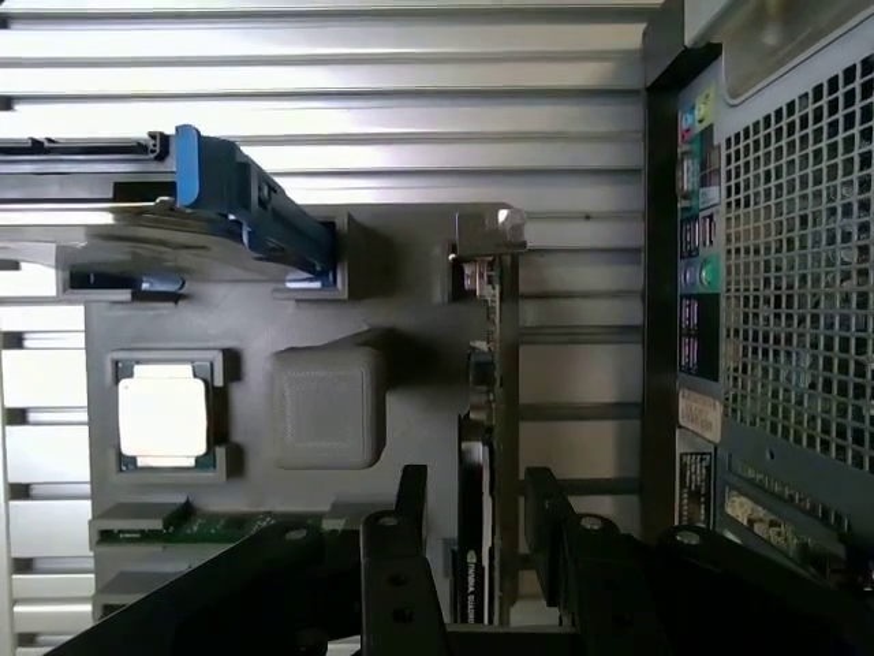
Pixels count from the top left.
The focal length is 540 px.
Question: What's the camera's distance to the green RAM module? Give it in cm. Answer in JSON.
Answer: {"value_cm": 25.8}

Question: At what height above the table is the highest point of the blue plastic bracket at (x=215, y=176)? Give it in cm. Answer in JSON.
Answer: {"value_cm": 16.9}

